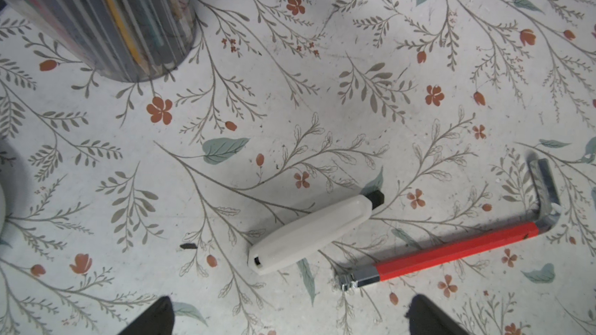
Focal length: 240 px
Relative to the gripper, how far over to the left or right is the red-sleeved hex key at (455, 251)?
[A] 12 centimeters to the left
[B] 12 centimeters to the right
B
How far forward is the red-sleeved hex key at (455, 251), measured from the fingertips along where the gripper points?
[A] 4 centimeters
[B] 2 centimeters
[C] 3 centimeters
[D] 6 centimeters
D
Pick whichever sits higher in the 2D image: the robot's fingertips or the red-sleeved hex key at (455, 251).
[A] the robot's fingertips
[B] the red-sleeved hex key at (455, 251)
B
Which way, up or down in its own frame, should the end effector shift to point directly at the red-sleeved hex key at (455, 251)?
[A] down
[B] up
A
